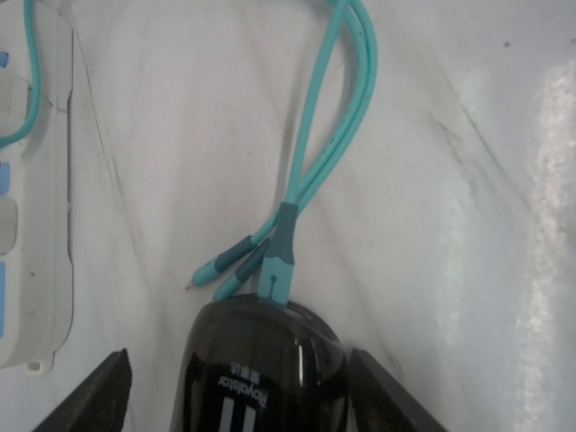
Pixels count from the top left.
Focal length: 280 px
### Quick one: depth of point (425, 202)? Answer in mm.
Around 106 mm.

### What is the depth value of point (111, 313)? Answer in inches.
Around 5.1 in.

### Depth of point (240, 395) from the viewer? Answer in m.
Around 0.081 m.

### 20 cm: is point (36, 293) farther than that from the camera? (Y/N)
N.

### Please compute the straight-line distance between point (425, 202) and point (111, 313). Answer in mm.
Around 148 mm.

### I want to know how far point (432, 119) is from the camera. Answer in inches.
Around 4.2 in.

